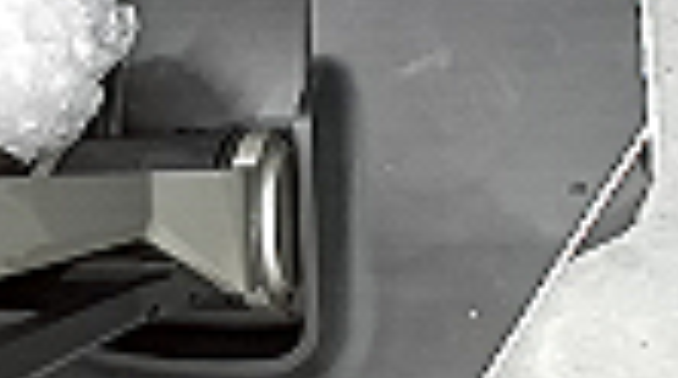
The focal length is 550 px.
hey which is further back, the surface at column 271, row 155 or the surface at column 400, row 131 -> the surface at column 400, row 131
Range to the surface at column 375, row 51? In m, please. -> 0.392 m
Is the surface at column 412, row 222 nearer the camera than the surface at column 265, row 179 is? -> nope
